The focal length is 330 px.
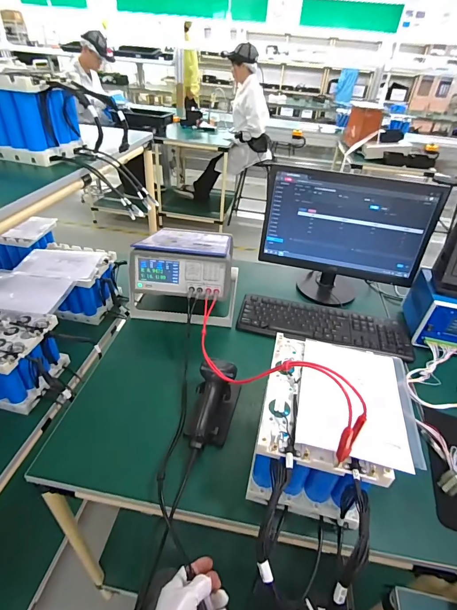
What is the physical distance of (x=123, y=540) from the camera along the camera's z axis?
0.991m

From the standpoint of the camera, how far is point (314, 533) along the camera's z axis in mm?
504

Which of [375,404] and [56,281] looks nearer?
[375,404]

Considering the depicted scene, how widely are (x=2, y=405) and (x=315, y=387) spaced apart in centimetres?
72.2

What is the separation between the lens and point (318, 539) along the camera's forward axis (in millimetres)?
498

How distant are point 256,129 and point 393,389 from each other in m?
2.533

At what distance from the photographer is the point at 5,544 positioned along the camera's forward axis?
810 mm

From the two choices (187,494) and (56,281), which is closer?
(187,494)

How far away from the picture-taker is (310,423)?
1.547ft

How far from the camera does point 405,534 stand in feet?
1.787

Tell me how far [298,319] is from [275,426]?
436mm

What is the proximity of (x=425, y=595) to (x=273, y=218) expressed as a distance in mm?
837

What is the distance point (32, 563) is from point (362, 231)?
1.239 metres

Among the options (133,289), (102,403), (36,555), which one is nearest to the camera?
(102,403)

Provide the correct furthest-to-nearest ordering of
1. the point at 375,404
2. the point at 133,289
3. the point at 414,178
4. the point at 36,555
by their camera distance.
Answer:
the point at 414,178, the point at 36,555, the point at 133,289, the point at 375,404

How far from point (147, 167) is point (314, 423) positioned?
0.993 m

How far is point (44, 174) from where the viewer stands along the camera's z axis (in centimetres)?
75.2

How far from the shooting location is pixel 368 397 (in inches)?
20.14

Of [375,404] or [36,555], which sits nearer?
[375,404]

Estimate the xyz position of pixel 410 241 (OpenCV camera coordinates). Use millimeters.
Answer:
(482, -168, 880)

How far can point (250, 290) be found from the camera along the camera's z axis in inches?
40.89

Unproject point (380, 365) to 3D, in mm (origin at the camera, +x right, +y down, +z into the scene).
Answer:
(260, 103, 568)

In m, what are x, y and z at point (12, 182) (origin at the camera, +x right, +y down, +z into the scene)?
(-0.486, -0.275, 0.747)
